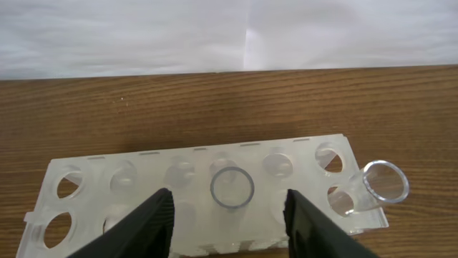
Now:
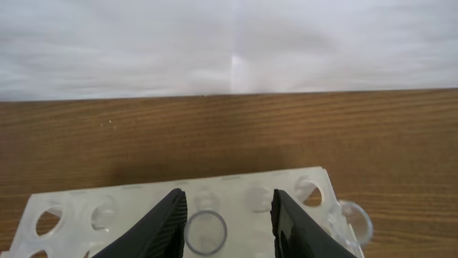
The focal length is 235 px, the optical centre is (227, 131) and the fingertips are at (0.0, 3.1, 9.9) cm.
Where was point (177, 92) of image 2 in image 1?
[188, 69]
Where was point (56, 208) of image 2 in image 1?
[75, 175]
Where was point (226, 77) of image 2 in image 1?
[239, 53]
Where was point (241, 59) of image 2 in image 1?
[254, 33]
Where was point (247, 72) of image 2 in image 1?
[260, 48]
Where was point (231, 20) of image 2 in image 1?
out of view
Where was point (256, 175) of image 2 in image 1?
[276, 141]
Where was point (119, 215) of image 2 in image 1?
[138, 181]
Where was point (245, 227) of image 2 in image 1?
[266, 190]
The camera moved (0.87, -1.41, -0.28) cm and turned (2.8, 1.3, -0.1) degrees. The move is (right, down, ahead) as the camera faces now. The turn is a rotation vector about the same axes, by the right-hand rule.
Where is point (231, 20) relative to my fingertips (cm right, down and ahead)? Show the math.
Same point in image 1: out of view, so can't triangulate
Depth: about 22.2 cm
Right of the camera = (x - centre x) * depth / focal length = (231 - 227) * 22.2 / 235 = 0.4 cm
Down from the camera = (y - centre y) * depth / focal length = (20 - 131) * 22.2 / 235 = -10.5 cm
Offset = (right, down, depth) - fingertips = (0.4, -10.5, 22.2) - (0.0, 3.1, 9.9) = (0.4, -13.6, 12.3) cm
Between the fingers? no
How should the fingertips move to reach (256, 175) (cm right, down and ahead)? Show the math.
Same point in image 1: (276, 141)
Lens distortion: small
Without the rotation = (276, 141) rotated by (-2.8, -1.3, 0.1) degrees = (271, 153)
Shift in y = 153 - 175 = -22 px
Pixels from centre = 153 - 131 = 22 px
Depth = (focal length * move down - pixels from centre * move ahead) / shift = (235 * (-1.41) - 22 * (-0.28)) / (-22) = (-331.35 - (-6.16)) / (-22) = -325.19 / (-22) = 14.8 cm
Right of the camera = (x - centre x) * depth / focal length = (256 - 227) * 14.8 / 235 = 1.8 cm
Down from the camera = (y - centre y) * depth / focal length = (175 - 131) * 14.8 / 235 = 2.8 cm
Offset = (right, down, depth) - fingertips = (1.8, 2.8, 14.8) - (0.0, 3.1, 9.9) = (1.8, -0.3, 4.9) cm
Between the fingers? no
